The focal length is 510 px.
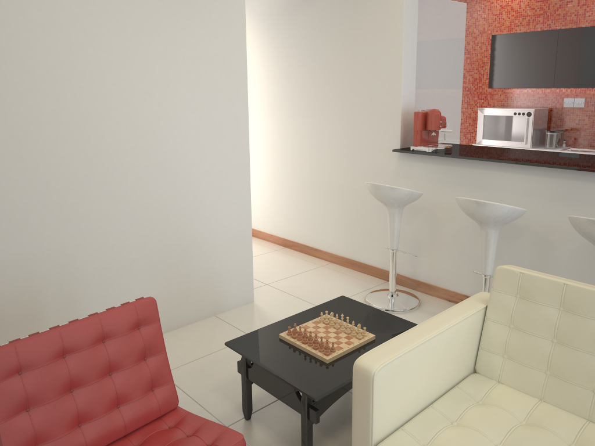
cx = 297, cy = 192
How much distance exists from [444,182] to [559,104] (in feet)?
10.4

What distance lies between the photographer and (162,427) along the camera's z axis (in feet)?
7.11

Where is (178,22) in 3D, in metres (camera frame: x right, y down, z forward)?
(-0.79, -1.13, 3.43)

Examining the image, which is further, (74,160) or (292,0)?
(292,0)

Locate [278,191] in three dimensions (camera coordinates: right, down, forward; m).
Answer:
(-0.21, -0.01, 5.64)

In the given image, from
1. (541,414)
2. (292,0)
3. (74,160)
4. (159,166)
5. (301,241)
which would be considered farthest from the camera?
(301,241)

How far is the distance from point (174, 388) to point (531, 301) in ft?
5.27

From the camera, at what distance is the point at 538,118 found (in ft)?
20.3

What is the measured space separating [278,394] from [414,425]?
736mm

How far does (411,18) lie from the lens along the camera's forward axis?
421cm

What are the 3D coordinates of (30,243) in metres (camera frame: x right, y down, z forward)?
(-1.56, 0.30, 3.00)

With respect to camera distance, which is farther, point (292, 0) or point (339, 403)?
point (292, 0)

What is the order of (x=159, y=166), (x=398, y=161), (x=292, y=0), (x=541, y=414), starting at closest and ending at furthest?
(x=541, y=414) < (x=159, y=166) < (x=398, y=161) < (x=292, y=0)

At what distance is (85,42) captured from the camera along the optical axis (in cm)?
305

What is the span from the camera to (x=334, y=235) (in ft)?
16.7

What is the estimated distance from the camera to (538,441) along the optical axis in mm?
1880

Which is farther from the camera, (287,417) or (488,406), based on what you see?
(287,417)

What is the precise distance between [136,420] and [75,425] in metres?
0.25

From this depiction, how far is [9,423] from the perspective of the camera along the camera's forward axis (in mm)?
1839

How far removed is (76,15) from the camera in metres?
3.00

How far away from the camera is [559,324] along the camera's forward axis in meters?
2.11

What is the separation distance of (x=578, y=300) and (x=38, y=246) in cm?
283

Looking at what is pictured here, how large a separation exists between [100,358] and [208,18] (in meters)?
2.41
